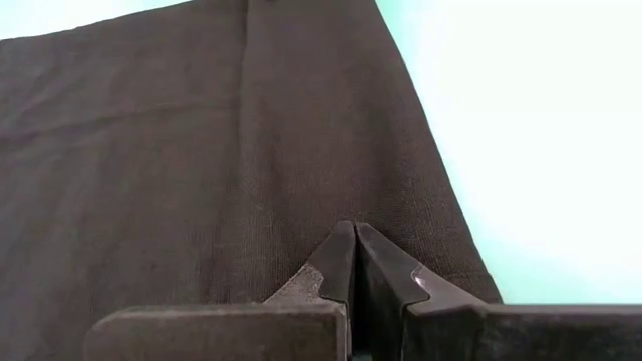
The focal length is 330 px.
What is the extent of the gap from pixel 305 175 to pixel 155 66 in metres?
0.139

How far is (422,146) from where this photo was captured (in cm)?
13.4

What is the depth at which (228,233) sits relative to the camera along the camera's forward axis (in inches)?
5.72

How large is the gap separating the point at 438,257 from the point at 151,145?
156mm

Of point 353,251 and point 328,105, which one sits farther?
point 328,105

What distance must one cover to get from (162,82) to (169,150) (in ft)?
0.183

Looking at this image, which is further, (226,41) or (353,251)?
(226,41)

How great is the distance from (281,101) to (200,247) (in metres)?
0.081

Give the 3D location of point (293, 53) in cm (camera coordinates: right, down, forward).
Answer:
(-1.7, -7.2, 18.1)

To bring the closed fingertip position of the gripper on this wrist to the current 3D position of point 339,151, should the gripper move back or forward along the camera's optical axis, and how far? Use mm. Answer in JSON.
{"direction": "forward", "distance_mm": 37}

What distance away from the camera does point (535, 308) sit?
1.41 inches

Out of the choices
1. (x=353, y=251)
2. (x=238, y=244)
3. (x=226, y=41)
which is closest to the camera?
(x=353, y=251)

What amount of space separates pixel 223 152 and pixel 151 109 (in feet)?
0.209

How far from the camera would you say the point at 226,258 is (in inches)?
5.53

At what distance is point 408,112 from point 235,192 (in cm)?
8.7

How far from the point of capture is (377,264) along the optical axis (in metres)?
0.077

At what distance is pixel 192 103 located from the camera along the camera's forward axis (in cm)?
18.7

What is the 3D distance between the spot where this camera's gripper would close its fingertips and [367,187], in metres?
0.032

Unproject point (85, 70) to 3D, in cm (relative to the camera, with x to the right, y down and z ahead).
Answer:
(-16.3, -7.7, 21.9)

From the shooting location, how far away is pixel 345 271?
0.237ft

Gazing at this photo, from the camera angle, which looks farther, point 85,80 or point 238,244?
point 85,80

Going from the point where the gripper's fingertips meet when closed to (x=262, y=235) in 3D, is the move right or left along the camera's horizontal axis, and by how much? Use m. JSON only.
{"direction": "left", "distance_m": 0.037}

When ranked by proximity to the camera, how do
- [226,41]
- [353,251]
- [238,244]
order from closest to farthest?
1. [353,251]
2. [238,244]
3. [226,41]

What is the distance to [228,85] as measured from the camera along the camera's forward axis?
18.7cm

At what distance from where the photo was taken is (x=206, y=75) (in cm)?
19.5

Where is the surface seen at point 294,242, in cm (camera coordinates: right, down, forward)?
(-1.2, 2.4, 13.3)

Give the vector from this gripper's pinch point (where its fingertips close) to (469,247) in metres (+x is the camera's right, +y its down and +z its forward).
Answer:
(0.041, 0.003, 0.003)
